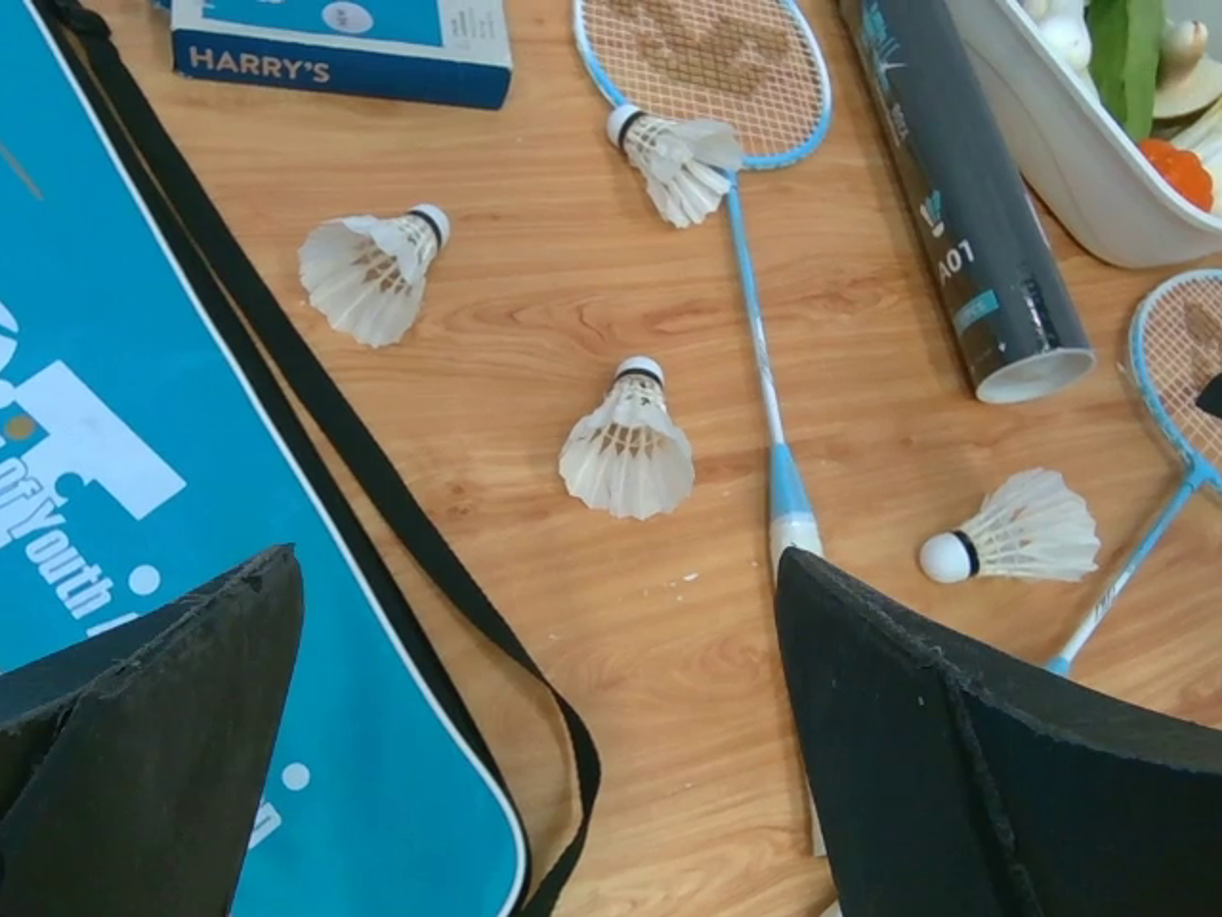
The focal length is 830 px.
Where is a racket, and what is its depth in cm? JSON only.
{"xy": [1213, 323], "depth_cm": 61.3}
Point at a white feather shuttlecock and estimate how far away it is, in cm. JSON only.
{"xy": [1028, 539], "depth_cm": 43.4}
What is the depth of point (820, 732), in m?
0.12
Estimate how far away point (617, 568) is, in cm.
41.0
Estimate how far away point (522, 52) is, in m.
0.54
